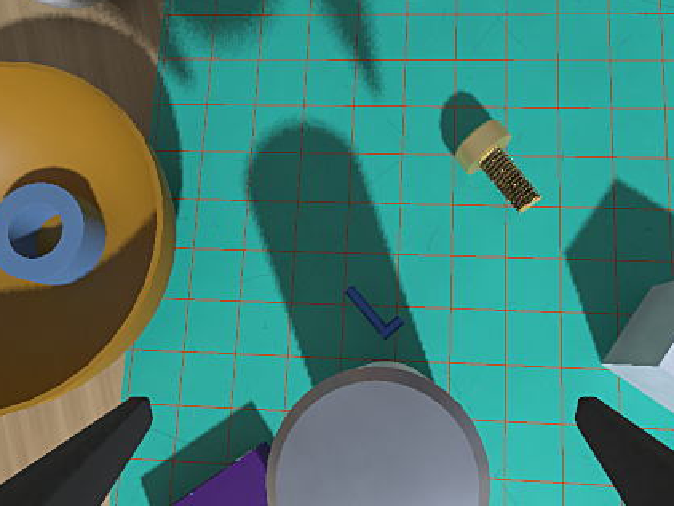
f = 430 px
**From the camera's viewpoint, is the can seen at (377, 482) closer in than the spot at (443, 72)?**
Yes

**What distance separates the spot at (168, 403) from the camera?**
252 mm

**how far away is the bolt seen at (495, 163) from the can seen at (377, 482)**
184 mm

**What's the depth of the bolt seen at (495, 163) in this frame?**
238 mm

